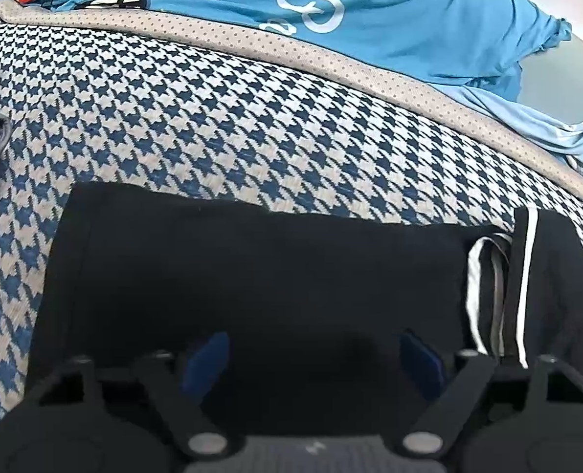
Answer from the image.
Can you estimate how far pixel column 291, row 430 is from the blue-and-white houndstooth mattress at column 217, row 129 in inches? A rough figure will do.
about 8 in
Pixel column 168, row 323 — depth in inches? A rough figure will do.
about 6 in
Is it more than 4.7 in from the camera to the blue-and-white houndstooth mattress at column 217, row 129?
yes
